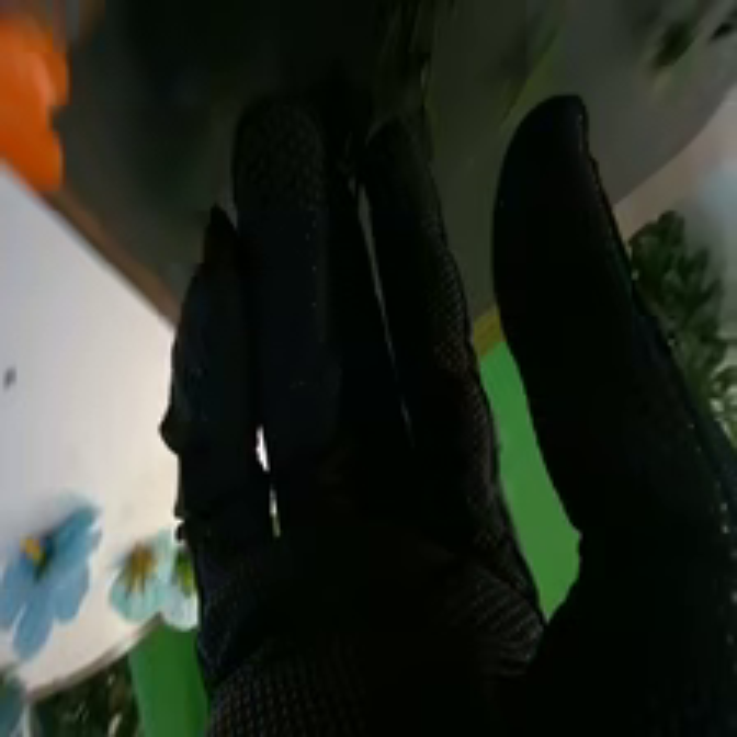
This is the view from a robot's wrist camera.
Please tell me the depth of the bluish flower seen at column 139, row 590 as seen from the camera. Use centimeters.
27.0 centimeters
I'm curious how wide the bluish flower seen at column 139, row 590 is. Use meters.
0.031 meters
